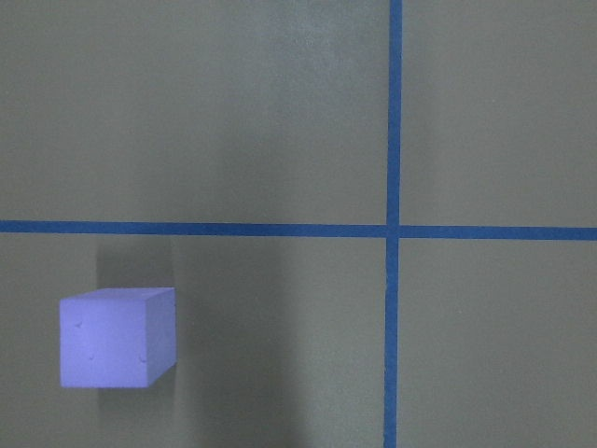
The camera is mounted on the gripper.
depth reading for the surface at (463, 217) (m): 0.34
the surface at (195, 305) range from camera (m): 0.35
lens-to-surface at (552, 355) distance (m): 0.34
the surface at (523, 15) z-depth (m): 0.34
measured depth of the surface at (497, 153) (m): 0.34
